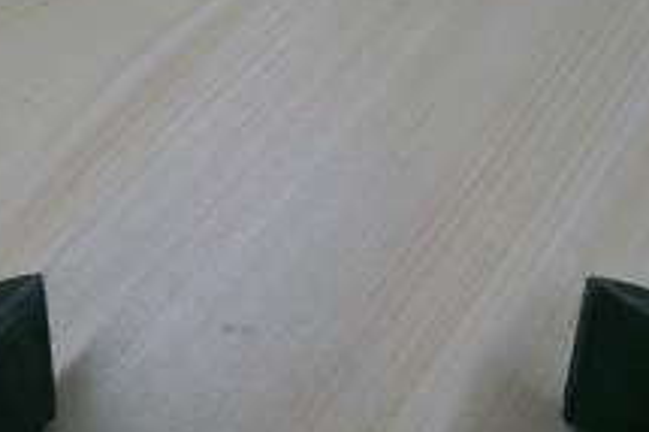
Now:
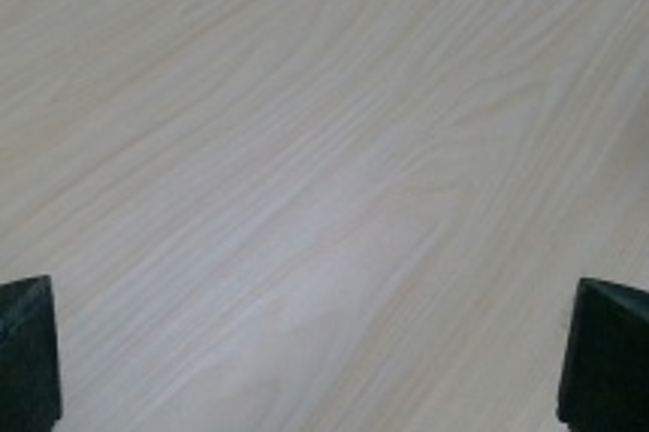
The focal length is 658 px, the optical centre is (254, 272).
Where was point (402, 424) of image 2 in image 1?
[105, 374]
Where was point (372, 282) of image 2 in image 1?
[93, 80]
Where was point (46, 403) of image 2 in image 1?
on the gripper
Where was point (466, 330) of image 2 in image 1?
[284, 159]
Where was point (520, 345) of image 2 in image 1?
[404, 182]
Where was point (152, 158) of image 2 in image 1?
out of view
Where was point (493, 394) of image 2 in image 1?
[332, 289]
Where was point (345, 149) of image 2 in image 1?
out of view
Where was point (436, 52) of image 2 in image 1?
out of view
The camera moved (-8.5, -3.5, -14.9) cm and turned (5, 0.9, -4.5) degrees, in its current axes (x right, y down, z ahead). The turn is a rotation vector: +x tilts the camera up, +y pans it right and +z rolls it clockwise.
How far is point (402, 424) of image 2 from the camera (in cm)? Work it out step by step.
In image 1: (105, 374)
Lens distortion: small
Without the rotation = (105, 374) rotated by (-5, -0.9, 4.5) degrees = (81, 421)
Parallax in x = 81 - 402 = -321 px
Pixels from centre = 81 - 254 = -173 px
Depth = (focal length * move right - pixels from centre * move ahead) / parallax = (658 * (-8.5) - (-173) * (-14.9)) / (-321) = (-5593 - 2577.7) / (-321) = -8170.7 / (-321) = 25.5 cm
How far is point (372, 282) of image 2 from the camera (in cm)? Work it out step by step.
In image 1: (93, 80)
Lens distortion: small
Without the rotation = (93, 80) rotated by (-5, -0.9, 4.5) degrees = (99, 128)
Parallax in x = 99 - 372 = -273 px
Pixels from centre = 99 - 254 = -155 px
Depth = (focal length * move right - pixels from centre * move ahead) / parallax = (658 * (-8.5) - (-155) * (-14.9)) / (-273) = (-5593 - 2309.5) / (-273) = -7902.5 / (-273) = 28.9 cm
